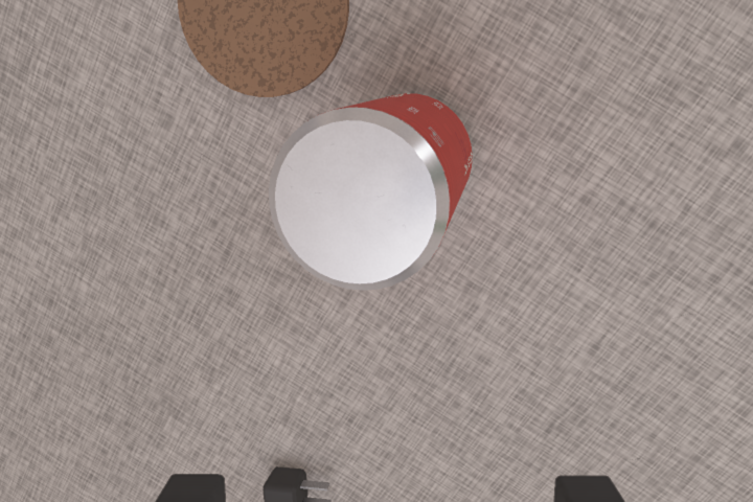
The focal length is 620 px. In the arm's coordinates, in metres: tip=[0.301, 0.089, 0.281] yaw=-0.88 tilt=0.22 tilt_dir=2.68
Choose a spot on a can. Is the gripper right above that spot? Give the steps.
Can: at (370, 188)
Spot straight below the gripper: (473, 213)
Offset right in the image ~ -0.028 m
Offset up in the image ~ 0.035 m
Image right, in the arm's axes = (cos(yaw), sin(yaw)) = (cos(-0.88), sin(-0.88)) = (0.637, -0.771)
Image up, in the arm's axes = (-sin(yaw), cos(yaw)) = (0.771, 0.637)
Move = offset right * image right + offset up * image up = -0.028 * (0.637, -0.771) + 0.035 * (0.771, 0.637) = (0.009, 0.044) m
Target = tip + move = (0.301, 0.089) + (0.009, 0.044) = (0.310, 0.133) m
Length of the move = sqrt(0.009**2 + 0.044**2) = 0.045 m
Lined up (within 0.02 m)? 0.045 >= 0.02, so no
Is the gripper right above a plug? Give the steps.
Plug: at (291, 486)
Spot straight below the gripper: (473, 213)
Offset right in the image ~ -0.102 m
Offset up in the image ~ -0.174 m
Image right, in the arm's axes = (cos(yaw), sin(yaw)) = (cos(-0.88), sin(-0.88)) = (0.637, -0.771)
Image up, in the arm's axes = (-sin(yaw), cos(yaw)) = (0.771, 0.637)
Move = offset right * image right + offset up * image up = -0.102 * (0.637, -0.771) + (-0.174) * (0.771, 0.637) = (-0.199, -0.032) m
Target = tip + move = (0.301, 0.089) + (-0.199, -0.032) = (0.102, 0.057) m
Length of the move = sqrt((-0.199)**2 + (-0.032)**2) = 0.202 m
Lined up (within 0.02 m)? 0.202 >= 0.02, so no
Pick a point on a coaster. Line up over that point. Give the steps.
Coaster: at (265, 41)
Spot straight below the gripper: (473, 213)
Offset right in the image ~ -0.112 m
Offset up in the image ~ 0.087 m
Image right, in the arm's axes = (cos(yaw), sin(yaw)) = (cos(-0.88), sin(-0.88)) = (0.637, -0.771)
Image up, in the arm's axes = (-sin(yaw), cos(yaw)) = (0.771, 0.637)
Move = offset right * image right + offset up * image up = -0.112 * (0.637, -0.771) + 0.087 * (0.771, 0.637) = (-0.004, 0.142) m
Target = tip + move = (0.301, 0.089) + (-0.004, 0.142) = (0.297, 0.231) m
Length of the move = sqrt((-0.004)**2 + 0.142**2) = 0.142 m
Already lined up (within 0.02 m)? 0.142 >= 0.02, so no
